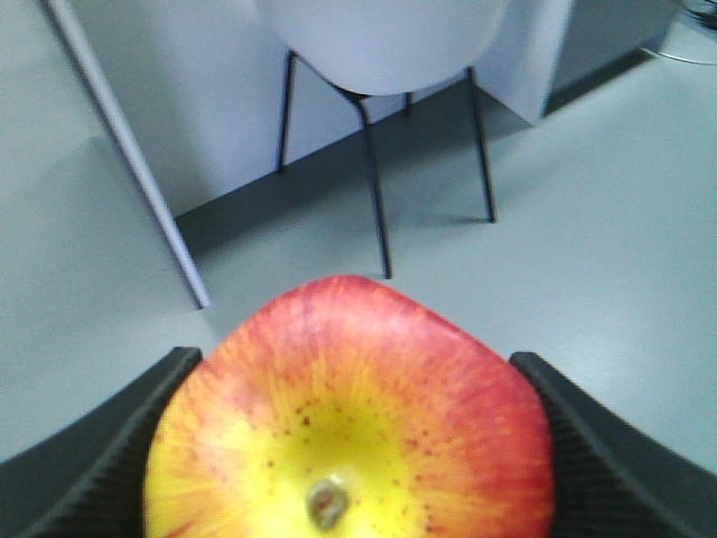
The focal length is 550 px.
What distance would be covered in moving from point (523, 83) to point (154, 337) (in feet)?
4.342

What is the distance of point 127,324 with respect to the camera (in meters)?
1.360

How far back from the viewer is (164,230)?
1133 millimetres

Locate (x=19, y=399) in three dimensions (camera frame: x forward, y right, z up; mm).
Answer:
(1249, -754, -330)

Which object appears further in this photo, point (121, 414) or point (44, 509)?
point (121, 414)

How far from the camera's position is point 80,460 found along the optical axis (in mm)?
79

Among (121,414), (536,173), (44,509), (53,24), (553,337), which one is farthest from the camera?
(536,173)

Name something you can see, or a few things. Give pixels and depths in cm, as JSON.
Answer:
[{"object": "apple", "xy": [348, 416], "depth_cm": 9.2}]

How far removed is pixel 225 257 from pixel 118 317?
11.80 inches

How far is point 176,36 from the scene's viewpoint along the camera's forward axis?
117.7 centimetres

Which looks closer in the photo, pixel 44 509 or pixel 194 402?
pixel 44 509

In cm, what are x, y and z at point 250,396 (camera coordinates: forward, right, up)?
(9.4, -1.8, -2.4)

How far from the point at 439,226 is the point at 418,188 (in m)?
0.156

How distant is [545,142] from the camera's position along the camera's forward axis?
1.732 meters

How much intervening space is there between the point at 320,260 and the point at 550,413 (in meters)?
1.380

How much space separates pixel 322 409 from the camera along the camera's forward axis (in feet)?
0.302

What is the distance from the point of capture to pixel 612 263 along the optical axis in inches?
56.86

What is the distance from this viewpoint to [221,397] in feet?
0.310
